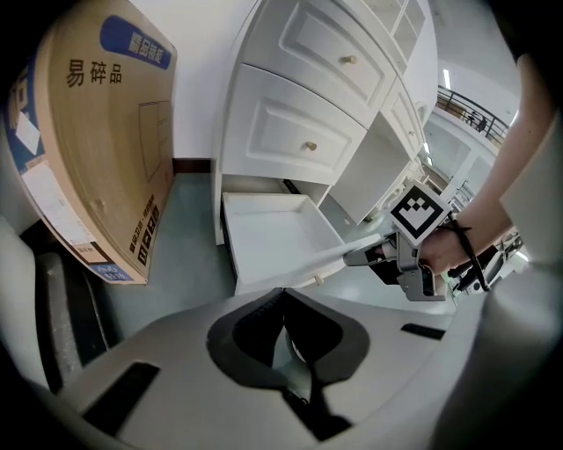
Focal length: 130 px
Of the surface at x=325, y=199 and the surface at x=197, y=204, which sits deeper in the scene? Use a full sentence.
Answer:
Ranking the surface at x=325, y=199 and the surface at x=197, y=204 by depth, the farther comes out as the surface at x=325, y=199.
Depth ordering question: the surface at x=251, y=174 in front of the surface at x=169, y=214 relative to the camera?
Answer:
Yes.
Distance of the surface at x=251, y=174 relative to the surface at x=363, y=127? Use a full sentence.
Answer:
The segment joining the surface at x=363, y=127 and the surface at x=251, y=174 has a length of 35.7 cm.
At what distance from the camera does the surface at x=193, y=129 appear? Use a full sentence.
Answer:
From where the picture was taken, the surface at x=193, y=129 is about 55.1 cm away.
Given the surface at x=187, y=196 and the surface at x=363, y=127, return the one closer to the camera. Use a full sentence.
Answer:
Comparing the surface at x=187, y=196 and the surface at x=363, y=127, the smaller distance from the camera belongs to the surface at x=363, y=127.
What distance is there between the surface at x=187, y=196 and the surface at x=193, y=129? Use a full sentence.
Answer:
The real-world distance between the surface at x=187, y=196 and the surface at x=193, y=129 is approximately 37.5 cm.
